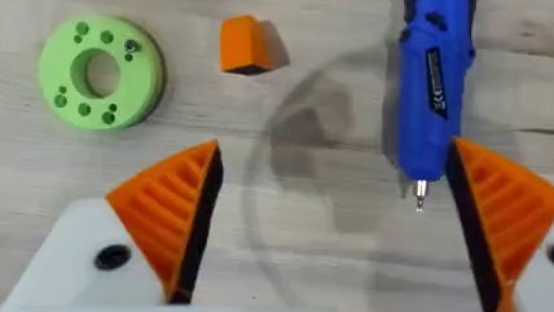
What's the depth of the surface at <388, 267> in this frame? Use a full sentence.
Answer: The distance between the camera and the surface at <388, 267> comes out to 0.383 meters.
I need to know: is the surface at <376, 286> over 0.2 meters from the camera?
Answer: yep
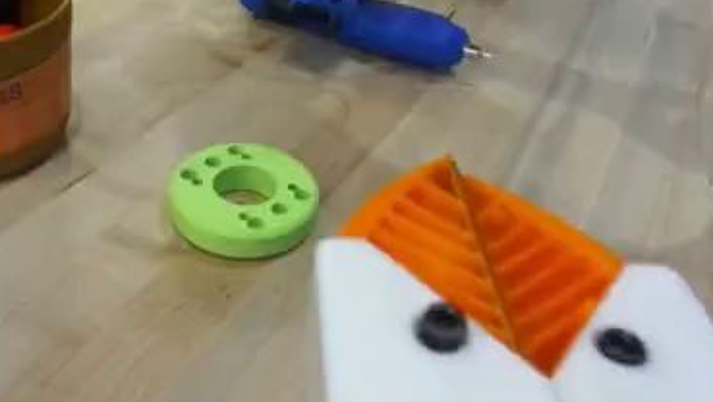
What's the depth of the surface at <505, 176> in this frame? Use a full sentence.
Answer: The distance between the camera and the surface at <505, 176> comes out to 0.493 meters.
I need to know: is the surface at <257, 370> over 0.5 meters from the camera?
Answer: nope
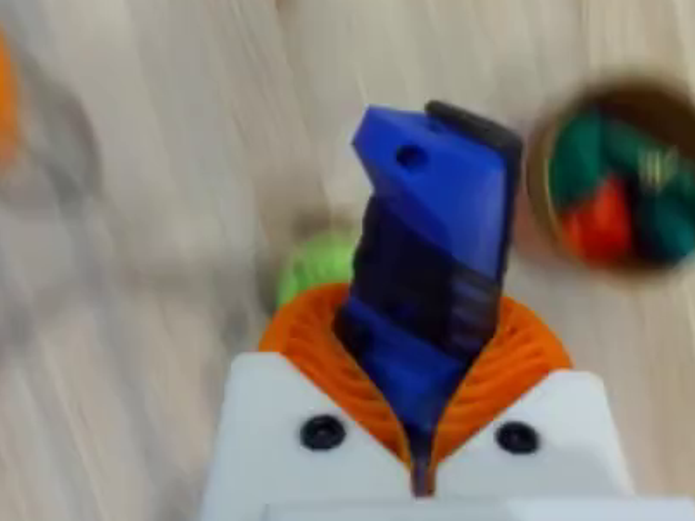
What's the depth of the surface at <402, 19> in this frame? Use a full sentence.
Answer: The distance between the camera and the surface at <402, 19> comes out to 0.447 meters.
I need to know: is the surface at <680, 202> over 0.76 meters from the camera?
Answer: nope
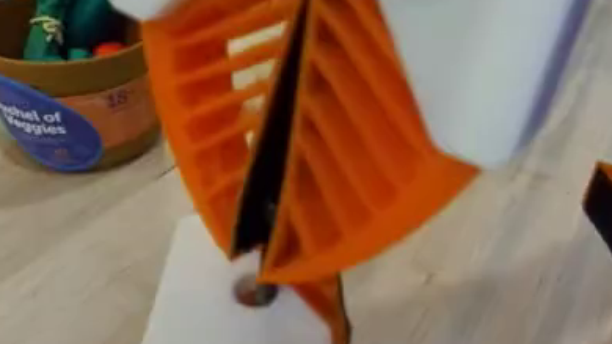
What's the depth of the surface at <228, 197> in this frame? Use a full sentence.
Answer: The distance between the camera and the surface at <228, 197> comes out to 0.145 meters.
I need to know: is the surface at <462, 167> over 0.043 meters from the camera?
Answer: yep
